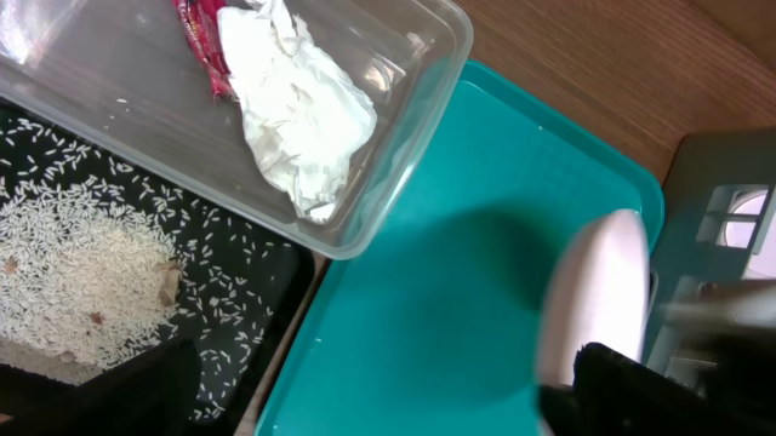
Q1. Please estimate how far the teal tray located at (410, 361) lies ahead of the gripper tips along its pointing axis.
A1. 20.1 centimetres

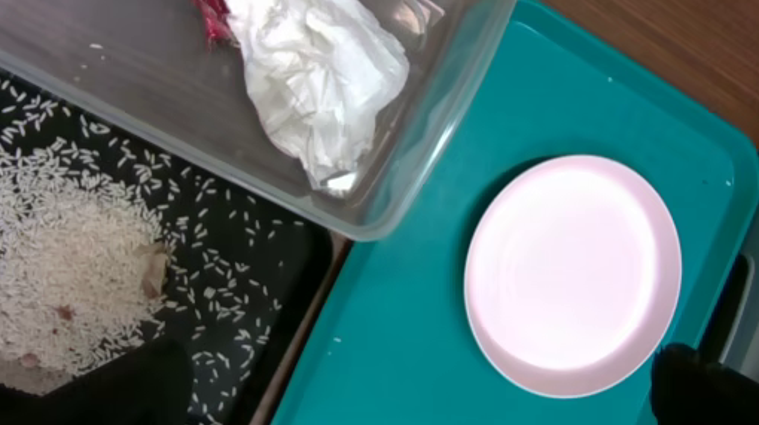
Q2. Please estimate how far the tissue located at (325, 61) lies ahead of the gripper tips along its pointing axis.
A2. 23.4 centimetres

